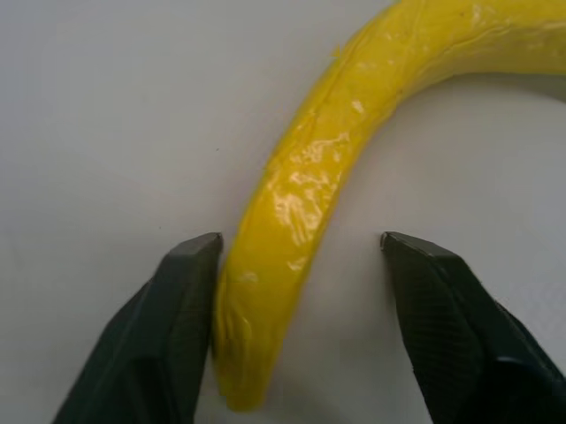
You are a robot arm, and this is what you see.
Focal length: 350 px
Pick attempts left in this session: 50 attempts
Estimate the distance between the camera and the spot at (245, 295). I need it in millimetres. Leave out the unit. 75
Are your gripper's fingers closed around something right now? No, they're open.
How far into the scene is the spot at (317, 333), counting from the camera, in millimetres? Leave out the unit. 99
Identify the one closer to the camera: the spot at (485, 303) or the spot at (545, 47). spot at (485, 303)
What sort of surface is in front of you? A plain, pale grey surface.
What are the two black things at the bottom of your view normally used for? They are gripper fingers, used for grasping and holding objects.
The spot at (442, 263) closer than 180 mm to the lens? Yes
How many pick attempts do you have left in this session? I have 50 attempts left in this session.
